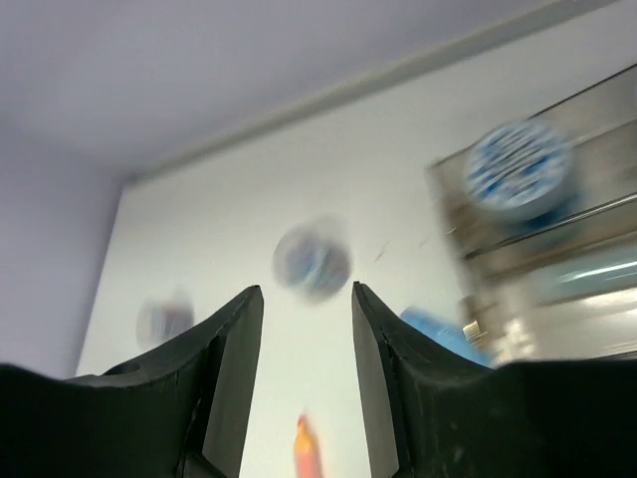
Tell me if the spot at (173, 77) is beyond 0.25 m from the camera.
Yes.
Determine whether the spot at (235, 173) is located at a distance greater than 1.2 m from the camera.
No.
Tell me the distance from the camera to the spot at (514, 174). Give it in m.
About 0.248 m.
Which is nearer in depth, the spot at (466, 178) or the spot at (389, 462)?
The spot at (389, 462).
